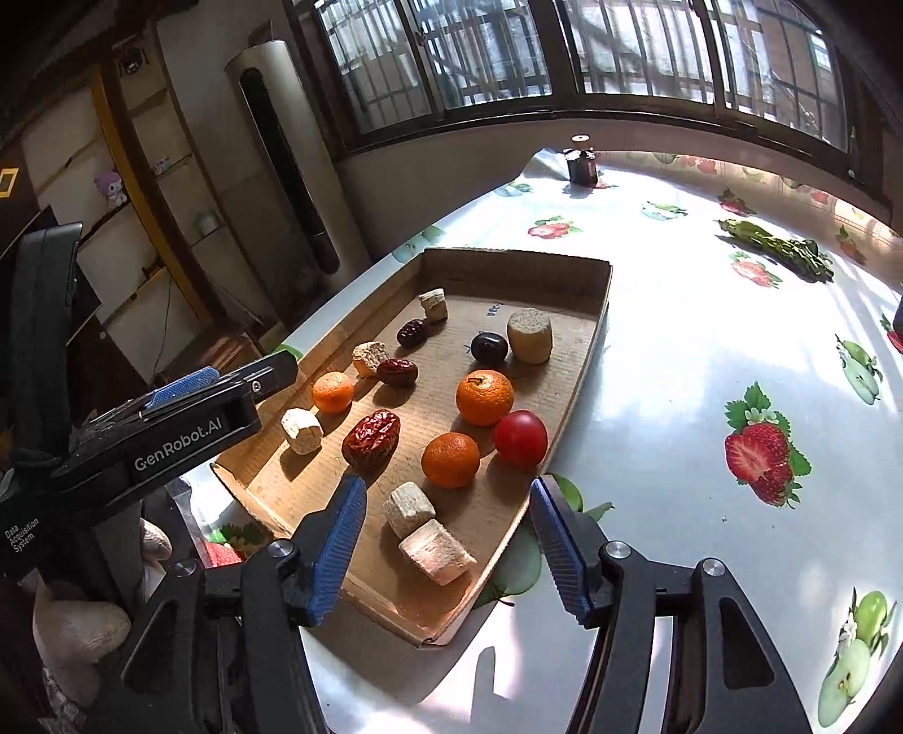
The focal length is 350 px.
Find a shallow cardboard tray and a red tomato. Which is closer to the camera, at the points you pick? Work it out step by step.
Shallow cardboard tray: pixel (280, 485), depth ≈ 22.7 cm
Red tomato: pixel (518, 437), depth ≈ 18.0 cm
Compare the depths: 18.0 < 22.7
Answer: red tomato
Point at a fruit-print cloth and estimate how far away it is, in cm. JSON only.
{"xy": [704, 335], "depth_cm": 22.2}
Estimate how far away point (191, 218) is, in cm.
129.4
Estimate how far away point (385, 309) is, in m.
0.331
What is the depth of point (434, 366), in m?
0.269
